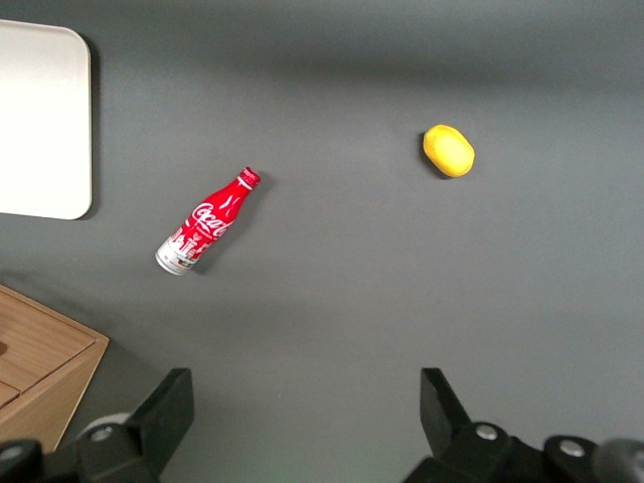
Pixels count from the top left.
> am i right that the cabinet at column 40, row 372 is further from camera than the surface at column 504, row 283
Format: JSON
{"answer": false}
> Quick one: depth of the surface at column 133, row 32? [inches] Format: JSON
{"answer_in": 21.4}
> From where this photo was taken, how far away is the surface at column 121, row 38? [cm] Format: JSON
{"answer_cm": 54.5}
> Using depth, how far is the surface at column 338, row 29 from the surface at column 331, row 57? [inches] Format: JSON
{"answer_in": 1.5}
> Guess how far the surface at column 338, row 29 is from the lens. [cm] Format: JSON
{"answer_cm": 54.6}
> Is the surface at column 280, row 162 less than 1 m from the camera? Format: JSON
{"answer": true}
